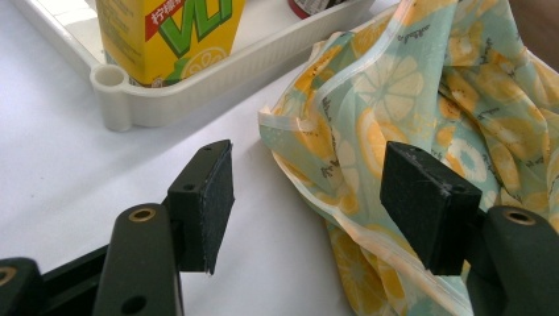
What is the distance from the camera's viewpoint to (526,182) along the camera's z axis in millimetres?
252

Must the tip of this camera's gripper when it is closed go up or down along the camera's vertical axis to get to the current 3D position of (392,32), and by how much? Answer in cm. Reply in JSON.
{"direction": "up", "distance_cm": 7.0}

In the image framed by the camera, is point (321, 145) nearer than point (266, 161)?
Yes

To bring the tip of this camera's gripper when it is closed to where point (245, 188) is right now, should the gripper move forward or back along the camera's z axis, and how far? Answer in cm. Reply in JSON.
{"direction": "forward", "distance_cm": 6.8}

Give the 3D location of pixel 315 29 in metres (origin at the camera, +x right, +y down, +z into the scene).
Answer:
(0.031, -0.111, 0.246)

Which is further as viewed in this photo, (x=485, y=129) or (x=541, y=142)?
(x=485, y=129)

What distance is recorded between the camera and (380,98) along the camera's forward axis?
0.480 feet

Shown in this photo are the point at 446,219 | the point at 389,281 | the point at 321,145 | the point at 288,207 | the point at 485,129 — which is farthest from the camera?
the point at 485,129

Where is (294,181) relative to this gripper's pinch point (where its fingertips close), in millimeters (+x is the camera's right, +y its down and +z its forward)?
(-1, 11, 50)

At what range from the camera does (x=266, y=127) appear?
0.535 ft

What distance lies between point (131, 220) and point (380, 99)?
12.6cm

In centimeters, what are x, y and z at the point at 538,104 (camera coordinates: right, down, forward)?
(23.9, -4.9, 26.2)

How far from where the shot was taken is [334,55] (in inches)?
7.23

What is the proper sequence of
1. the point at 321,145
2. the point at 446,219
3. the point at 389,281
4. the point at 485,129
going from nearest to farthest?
the point at 446,219, the point at 389,281, the point at 321,145, the point at 485,129

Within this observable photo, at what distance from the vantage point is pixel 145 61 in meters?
0.142

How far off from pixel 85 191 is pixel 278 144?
0.105m

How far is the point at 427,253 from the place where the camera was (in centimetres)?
7.5

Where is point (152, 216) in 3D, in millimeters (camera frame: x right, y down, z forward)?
(-29, 14, 66)

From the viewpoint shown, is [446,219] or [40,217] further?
[40,217]

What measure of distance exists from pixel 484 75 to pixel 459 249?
27.4 centimetres

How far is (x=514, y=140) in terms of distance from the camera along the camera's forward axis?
266 mm

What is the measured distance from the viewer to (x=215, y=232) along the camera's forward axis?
0.080 m

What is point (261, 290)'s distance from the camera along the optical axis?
0.154 metres

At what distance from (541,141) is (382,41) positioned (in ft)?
0.694

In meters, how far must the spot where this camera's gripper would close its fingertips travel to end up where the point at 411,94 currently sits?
0.068

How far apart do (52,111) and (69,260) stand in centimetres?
8.6

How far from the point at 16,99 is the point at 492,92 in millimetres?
371
